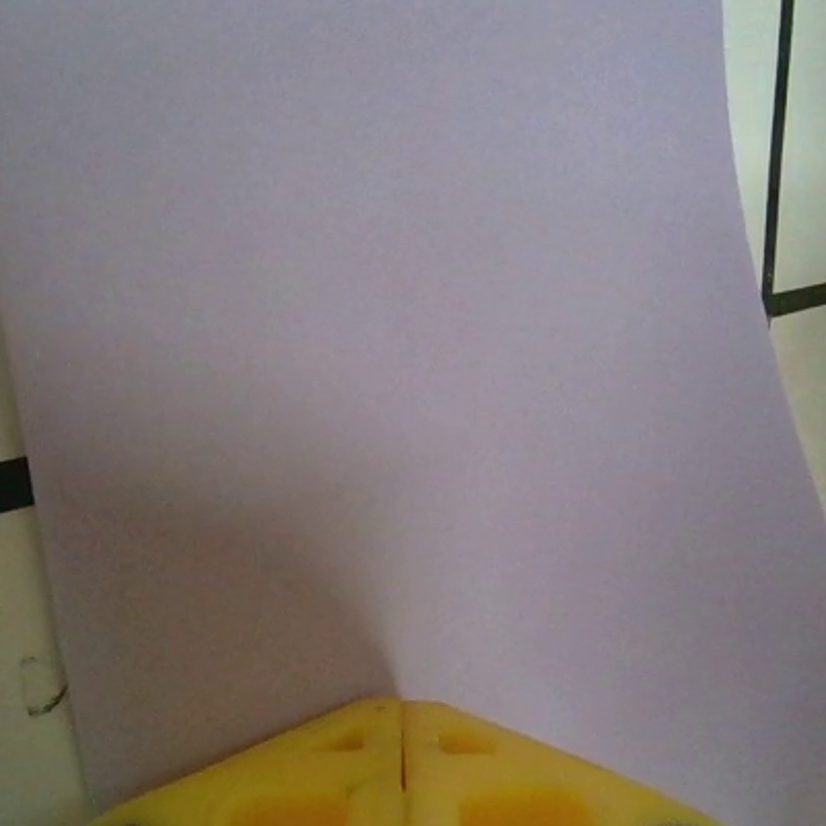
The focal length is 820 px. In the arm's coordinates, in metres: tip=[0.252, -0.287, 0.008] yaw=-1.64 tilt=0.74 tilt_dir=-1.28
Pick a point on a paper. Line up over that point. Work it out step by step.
Paper: at (404, 404)
Where the gripper would land: (388, 740)
Error right in the picture ≈ 0.001 m
Error up in the picture ≈ 0.039 m
Picture right, in the arm's axes = (cos(yaw), sin(yaw)) = (cos(-1.64), sin(-1.64)) = (-0.069, -0.998)
Picture up, in the arm's axes = (-sin(yaw), cos(yaw)) = (0.998, -0.069)
Move = error right × picture right + error up × picture up = 0.001 × (-0.069, -0.998) + 0.039 × (0.998, -0.069) = (0.039, -0.004) m
Target = tip + move = (0.252, -0.287) + (0.039, -0.004) = (0.291, -0.291) m
Distance to move = √(0.039² + (-0.004)²) = 0.039 m
Lined up before moving (within 0.02 m)? 0.039 ≥ 0.02, so no
